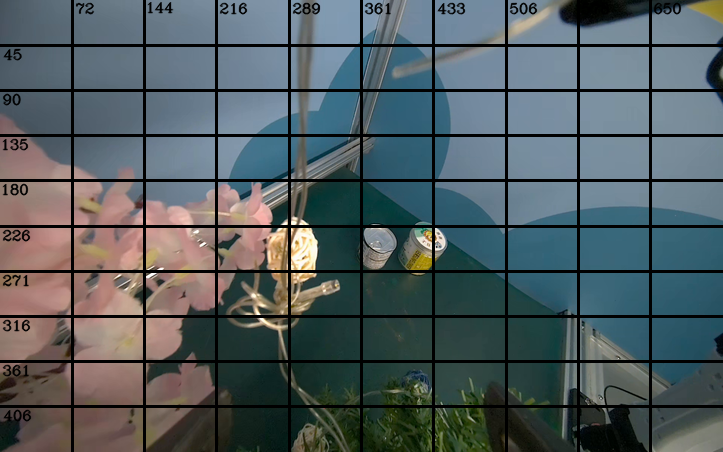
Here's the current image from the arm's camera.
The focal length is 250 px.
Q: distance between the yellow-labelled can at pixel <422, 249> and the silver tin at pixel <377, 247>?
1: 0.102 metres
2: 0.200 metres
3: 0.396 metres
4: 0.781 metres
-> 1
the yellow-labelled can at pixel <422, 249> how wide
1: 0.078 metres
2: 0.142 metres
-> 1
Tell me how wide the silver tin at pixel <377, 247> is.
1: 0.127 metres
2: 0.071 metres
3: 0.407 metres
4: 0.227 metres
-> 2
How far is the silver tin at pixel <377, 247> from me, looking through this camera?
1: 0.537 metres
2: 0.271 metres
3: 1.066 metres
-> 1
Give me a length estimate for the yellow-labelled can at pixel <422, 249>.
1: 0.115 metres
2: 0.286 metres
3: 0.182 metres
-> 1
